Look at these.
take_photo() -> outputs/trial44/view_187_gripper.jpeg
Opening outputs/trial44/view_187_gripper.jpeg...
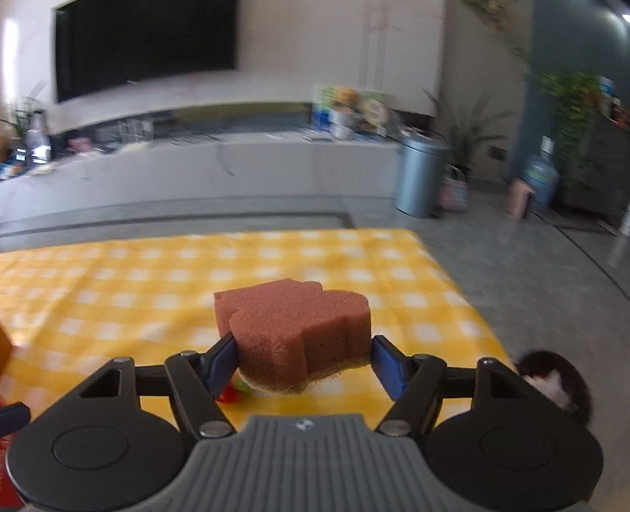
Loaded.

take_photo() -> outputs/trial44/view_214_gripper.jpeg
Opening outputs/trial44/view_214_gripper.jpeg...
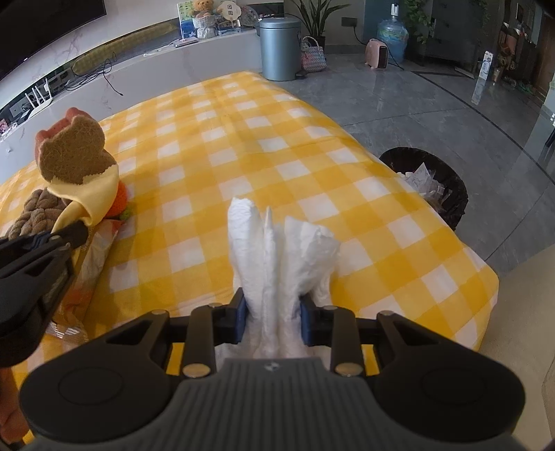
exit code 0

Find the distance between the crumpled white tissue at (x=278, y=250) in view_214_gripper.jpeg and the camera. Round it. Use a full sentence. The distance between the lens and the crumpled white tissue at (x=278, y=250) in view_214_gripper.jpeg is 0.1 m.
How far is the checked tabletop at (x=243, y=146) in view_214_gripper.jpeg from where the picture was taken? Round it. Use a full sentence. Looking through the camera, the checked tabletop at (x=243, y=146) in view_214_gripper.jpeg is about 0.3 m away.
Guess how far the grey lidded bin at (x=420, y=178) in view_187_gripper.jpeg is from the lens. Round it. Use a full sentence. Seen from the camera, the grey lidded bin at (x=420, y=178) in view_187_gripper.jpeg lies at a depth of 1.4 m.
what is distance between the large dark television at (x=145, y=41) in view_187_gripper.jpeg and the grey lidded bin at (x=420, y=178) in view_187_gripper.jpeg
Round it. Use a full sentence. A string stretched from the large dark television at (x=145, y=41) in view_187_gripper.jpeg to the grey lidded bin at (x=420, y=178) in view_187_gripper.jpeg would measure 1.5 m.
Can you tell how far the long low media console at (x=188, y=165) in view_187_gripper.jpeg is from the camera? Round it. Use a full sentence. From where the picture was taken, the long low media console at (x=188, y=165) in view_187_gripper.jpeg is about 1.4 m away.
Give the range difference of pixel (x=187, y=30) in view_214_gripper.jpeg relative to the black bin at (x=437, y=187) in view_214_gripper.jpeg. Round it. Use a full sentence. The extra depth of pixel (x=187, y=30) in view_214_gripper.jpeg over the black bin at (x=437, y=187) in view_214_gripper.jpeg is 0.6 m.
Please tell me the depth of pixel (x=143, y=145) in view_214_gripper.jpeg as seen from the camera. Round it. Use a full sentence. The camera sees pixel (x=143, y=145) in view_214_gripper.jpeg at a depth of 0.3 m.
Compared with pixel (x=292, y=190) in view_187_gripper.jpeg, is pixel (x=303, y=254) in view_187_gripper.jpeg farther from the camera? No.
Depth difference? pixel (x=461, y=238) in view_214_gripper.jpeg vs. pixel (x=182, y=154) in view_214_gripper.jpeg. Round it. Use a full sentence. The range offset of pixel (x=461, y=238) in view_214_gripper.jpeg beyond pixel (x=182, y=154) in view_214_gripper.jpeg is 0.4 m.
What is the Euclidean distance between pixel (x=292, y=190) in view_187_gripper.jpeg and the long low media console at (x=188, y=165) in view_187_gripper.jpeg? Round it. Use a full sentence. A straight line from pixel (x=292, y=190) in view_187_gripper.jpeg to the long low media console at (x=188, y=165) in view_187_gripper.jpeg would be 0.5 m long.
